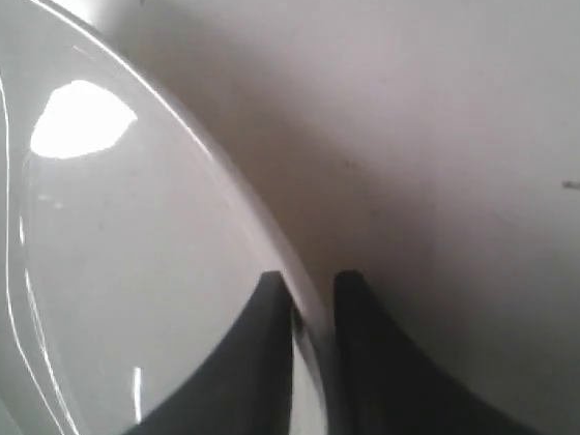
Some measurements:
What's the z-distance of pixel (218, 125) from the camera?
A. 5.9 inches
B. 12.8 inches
A
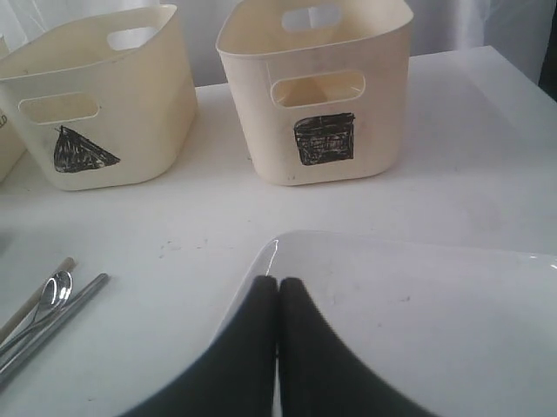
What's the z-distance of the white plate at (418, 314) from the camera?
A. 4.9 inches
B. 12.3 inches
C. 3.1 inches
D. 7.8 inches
B
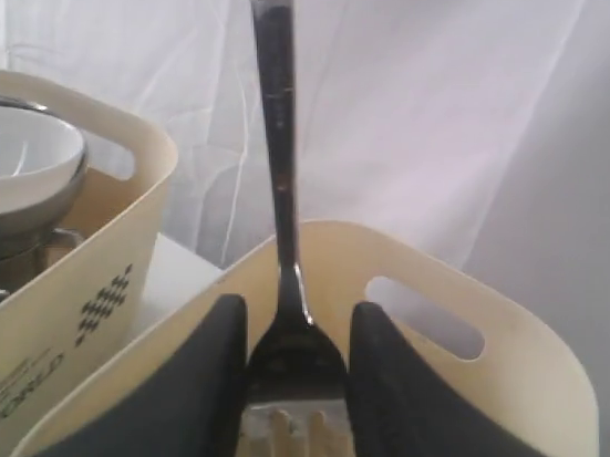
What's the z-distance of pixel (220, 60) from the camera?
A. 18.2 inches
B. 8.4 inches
A
